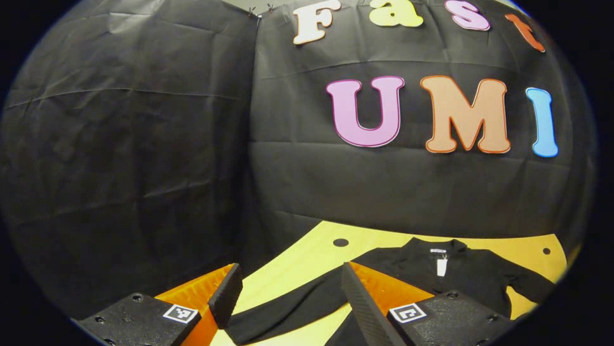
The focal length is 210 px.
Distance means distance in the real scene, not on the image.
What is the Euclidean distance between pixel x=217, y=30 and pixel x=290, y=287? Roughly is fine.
~1.22 metres
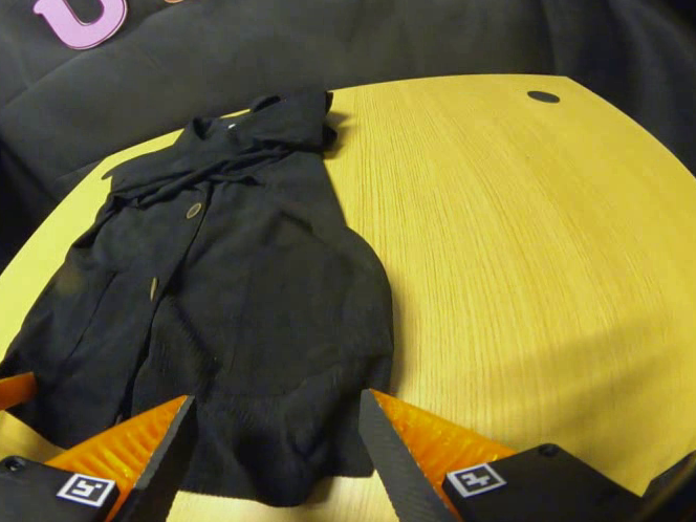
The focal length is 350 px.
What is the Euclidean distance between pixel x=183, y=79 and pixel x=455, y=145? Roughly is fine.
~0.65 metres
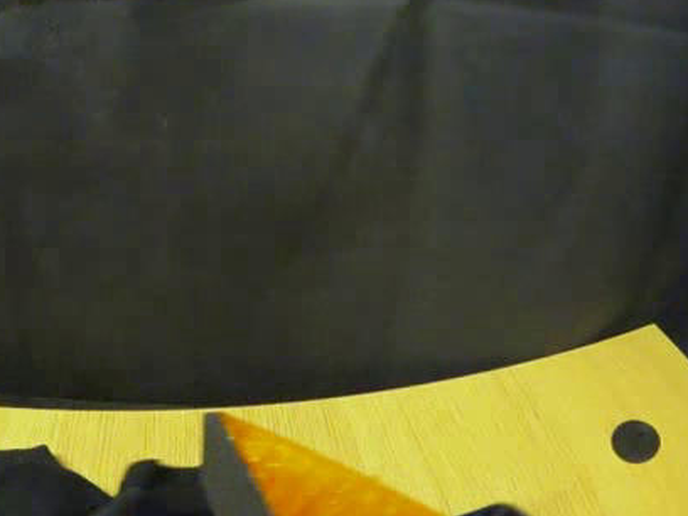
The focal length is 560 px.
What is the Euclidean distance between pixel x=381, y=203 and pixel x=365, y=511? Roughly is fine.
~0.33 metres
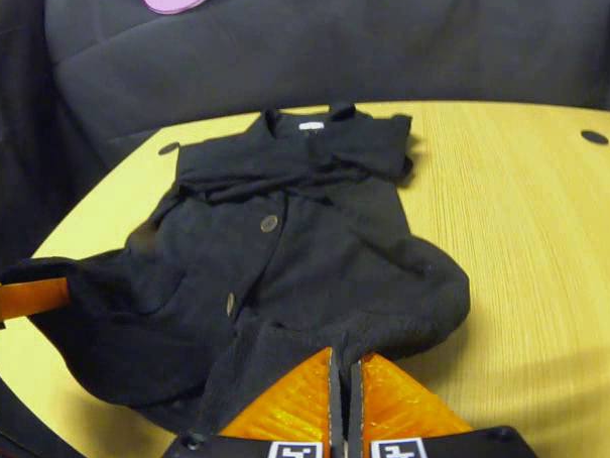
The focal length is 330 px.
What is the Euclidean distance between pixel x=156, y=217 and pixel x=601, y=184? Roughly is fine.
~0.60 metres
